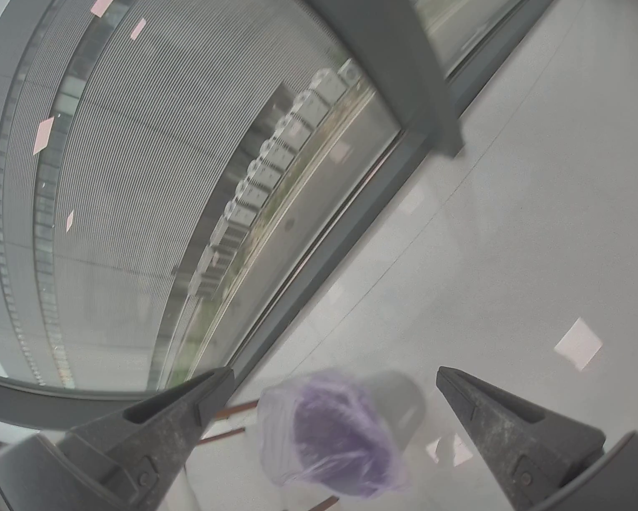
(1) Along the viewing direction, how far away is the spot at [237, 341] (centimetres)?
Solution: Around 78.9 centimetres.
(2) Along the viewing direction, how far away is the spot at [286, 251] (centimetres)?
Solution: Around 63.1 centimetres.
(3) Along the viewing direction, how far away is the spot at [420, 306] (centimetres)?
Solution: Around 47.4 centimetres.
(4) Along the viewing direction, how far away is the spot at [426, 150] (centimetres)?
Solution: Around 52.1 centimetres.
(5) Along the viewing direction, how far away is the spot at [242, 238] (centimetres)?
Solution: Around 53.2 centimetres.
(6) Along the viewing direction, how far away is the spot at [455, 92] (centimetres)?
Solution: Around 45.3 centimetres.
